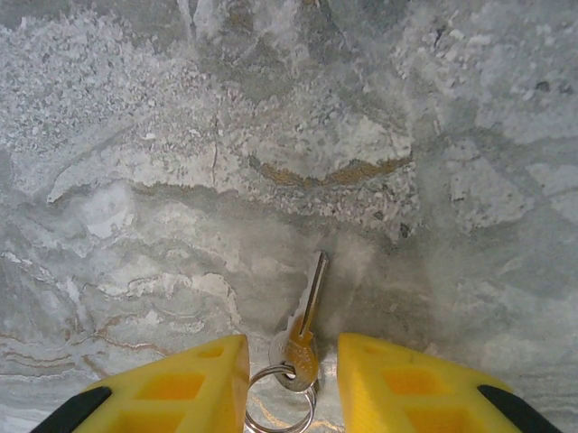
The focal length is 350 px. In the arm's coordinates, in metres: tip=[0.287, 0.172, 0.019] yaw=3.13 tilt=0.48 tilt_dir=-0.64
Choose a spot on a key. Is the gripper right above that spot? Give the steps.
Key: pixel (292, 345)
Spot straight below the gripper: (294, 350)
Gap right in the picture ≈ 0.000 m
Gap up in the picture ≈ 0.002 m
Picture right, in the arm's axes = (cos(yaw), sin(yaw)) = (cos(3.13), sin(3.13)) = (-1.000, 0.012)
Picture up, in the arm's axes = (-sin(yaw), cos(yaw)) = (-0.012, -1.000)
Move = gap right · picture right + gap up · picture up = 0.000 · (-1.000, 0.012) + 0.002 · (-0.012, -1.000) = (0.000, -0.002) m
New position = tip + move = (0.287, 0.172) + (0.000, -0.002) = (0.287, 0.170) m
Distance to move = √(0.000² + (-0.002)²) = 0.002 m
Lined up (within 0.02 m)? 0.002 < 0.02, so yes
